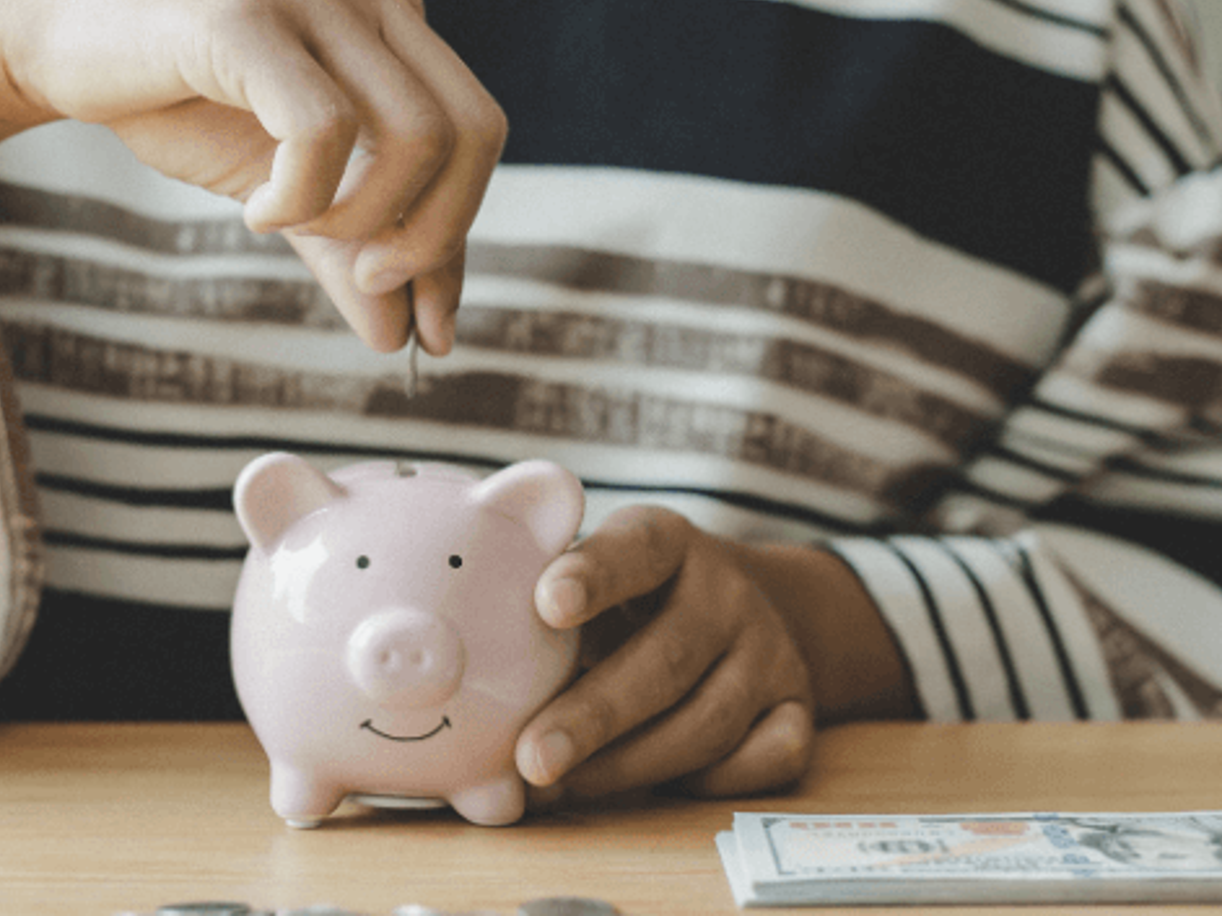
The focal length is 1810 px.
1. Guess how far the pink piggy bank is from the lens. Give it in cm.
Roughly 41.9 cm.
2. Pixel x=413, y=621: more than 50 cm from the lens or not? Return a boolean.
False
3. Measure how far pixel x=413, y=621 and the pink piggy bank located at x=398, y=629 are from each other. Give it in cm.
Roughly 0.4 cm.
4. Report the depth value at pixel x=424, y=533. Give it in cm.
Roughly 43.2 cm.
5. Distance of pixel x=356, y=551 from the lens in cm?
Roughly 43.1 cm.
